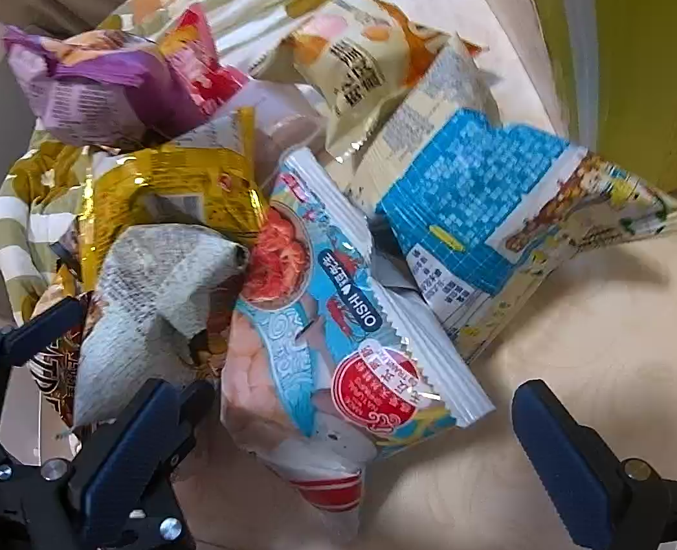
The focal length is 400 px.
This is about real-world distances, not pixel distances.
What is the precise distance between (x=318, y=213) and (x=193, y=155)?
0.08 metres

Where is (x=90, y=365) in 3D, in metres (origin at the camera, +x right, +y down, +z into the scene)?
(-0.098, 0.036, 0.132)

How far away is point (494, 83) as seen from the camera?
0.665ft

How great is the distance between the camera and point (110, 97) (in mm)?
161

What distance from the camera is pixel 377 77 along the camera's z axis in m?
0.19

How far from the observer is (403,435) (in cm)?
11.2

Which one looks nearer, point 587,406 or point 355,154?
point 587,406

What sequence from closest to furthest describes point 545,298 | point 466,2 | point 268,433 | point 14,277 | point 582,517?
point 582,517 → point 268,433 → point 545,298 → point 466,2 → point 14,277

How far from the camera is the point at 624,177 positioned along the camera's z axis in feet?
0.27

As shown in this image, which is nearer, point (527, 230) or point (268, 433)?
point (527, 230)

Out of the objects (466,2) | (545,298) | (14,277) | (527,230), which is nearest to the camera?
(527,230)

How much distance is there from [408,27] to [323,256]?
0.15 meters

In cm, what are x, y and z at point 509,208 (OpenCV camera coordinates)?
(4.7, -1.8, 10.1)

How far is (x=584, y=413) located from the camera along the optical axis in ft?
0.44

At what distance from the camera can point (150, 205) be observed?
0.540 ft

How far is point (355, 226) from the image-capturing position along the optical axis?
0.420ft

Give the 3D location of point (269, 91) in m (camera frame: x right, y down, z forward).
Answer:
(-0.045, -0.118, 0.234)

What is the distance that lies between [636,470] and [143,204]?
0.655 feet

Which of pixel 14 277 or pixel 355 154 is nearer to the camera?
pixel 355 154

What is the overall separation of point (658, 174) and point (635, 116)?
3.9cm

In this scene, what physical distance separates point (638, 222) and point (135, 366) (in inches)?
7.07

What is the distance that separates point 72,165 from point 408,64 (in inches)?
38.50

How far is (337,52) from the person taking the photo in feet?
0.63
